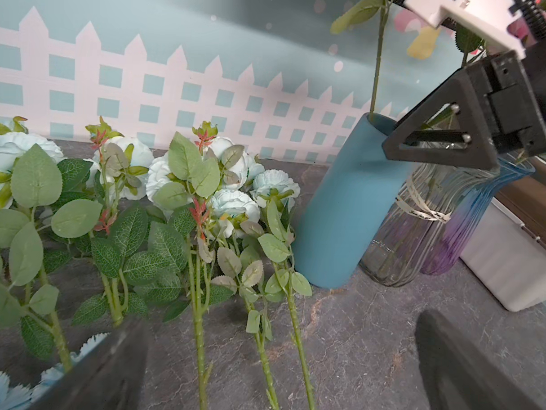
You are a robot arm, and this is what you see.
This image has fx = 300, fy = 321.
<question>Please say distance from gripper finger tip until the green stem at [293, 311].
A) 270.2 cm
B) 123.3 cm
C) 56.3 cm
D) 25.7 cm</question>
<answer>D</answer>
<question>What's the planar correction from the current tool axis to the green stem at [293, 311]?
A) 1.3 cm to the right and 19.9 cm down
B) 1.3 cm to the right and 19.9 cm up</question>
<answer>A</answer>
